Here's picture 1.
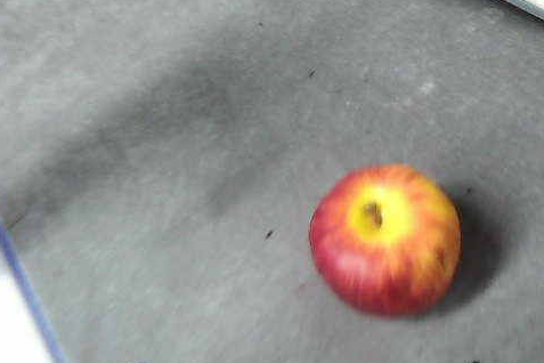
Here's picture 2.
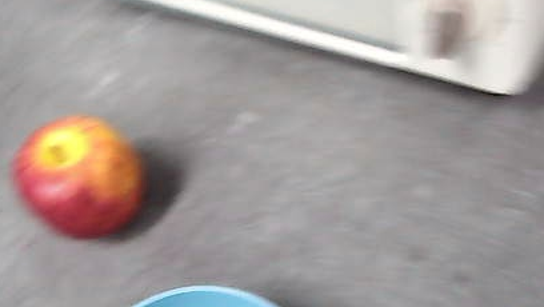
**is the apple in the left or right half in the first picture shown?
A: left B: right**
B

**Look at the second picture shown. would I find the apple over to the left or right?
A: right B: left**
B

